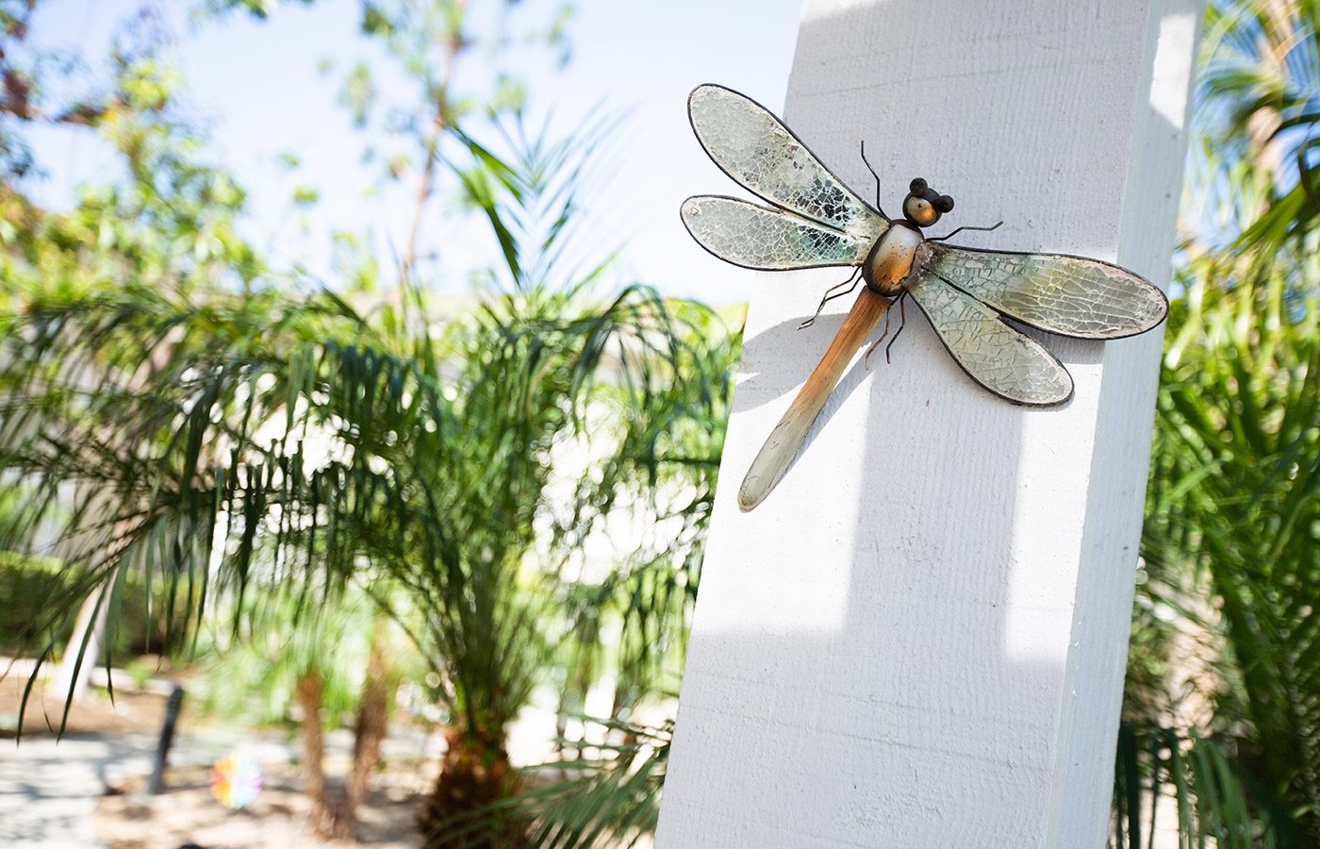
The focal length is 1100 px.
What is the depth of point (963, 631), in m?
0.728
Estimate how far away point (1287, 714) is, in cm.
112.3
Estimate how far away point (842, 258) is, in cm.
79.8
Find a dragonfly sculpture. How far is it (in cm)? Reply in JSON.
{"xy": [895, 271], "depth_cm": 77.2}
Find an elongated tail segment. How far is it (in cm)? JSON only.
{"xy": [809, 399], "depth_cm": 78.9}
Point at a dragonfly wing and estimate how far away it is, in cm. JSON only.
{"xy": [1051, 290], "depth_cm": 73.4}
